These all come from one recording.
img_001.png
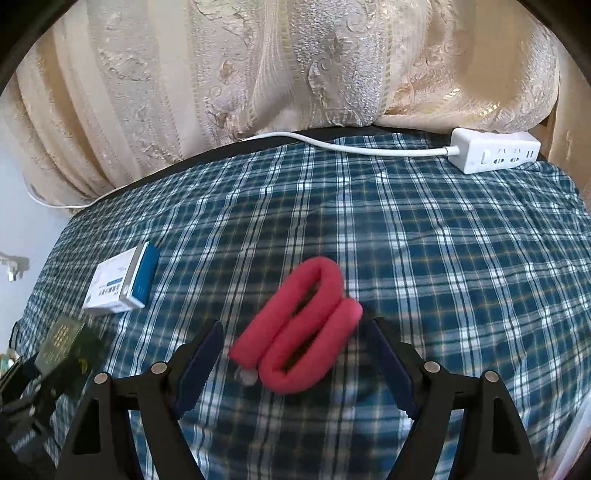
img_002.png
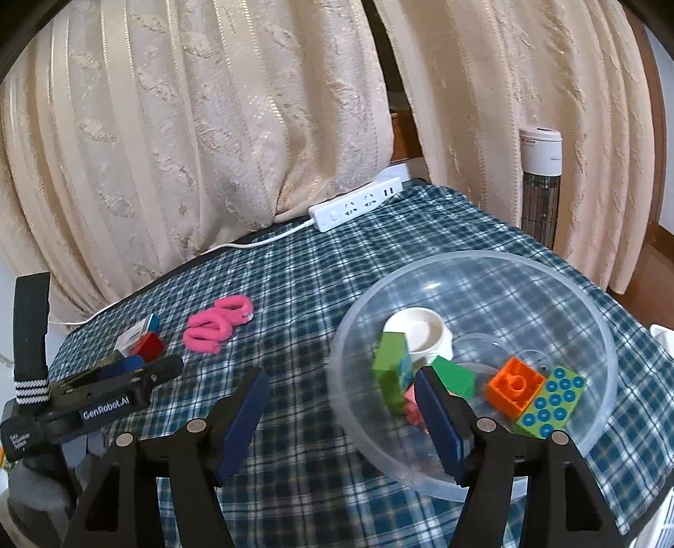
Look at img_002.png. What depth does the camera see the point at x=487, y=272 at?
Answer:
26.0 cm
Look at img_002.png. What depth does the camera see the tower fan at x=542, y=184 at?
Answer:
45.2 cm
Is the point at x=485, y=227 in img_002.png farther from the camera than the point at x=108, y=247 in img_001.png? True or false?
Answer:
True
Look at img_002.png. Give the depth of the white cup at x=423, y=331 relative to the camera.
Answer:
20.7 cm
